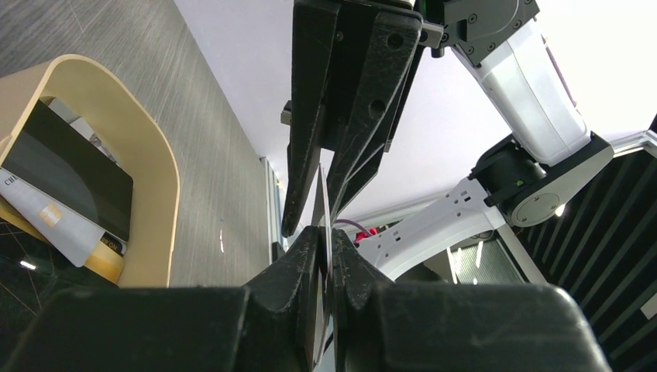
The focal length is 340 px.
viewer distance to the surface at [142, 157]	228 millimetres
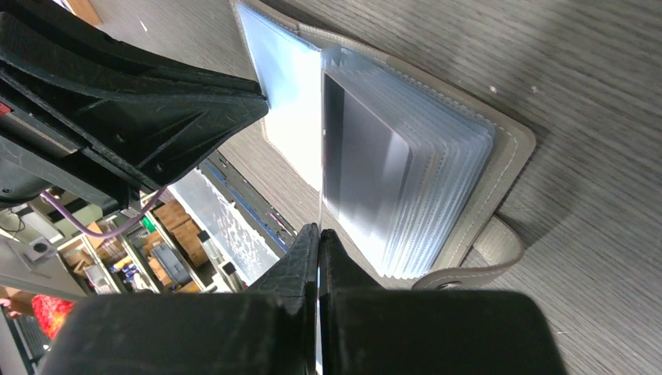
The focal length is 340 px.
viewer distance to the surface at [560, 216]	108 millimetres
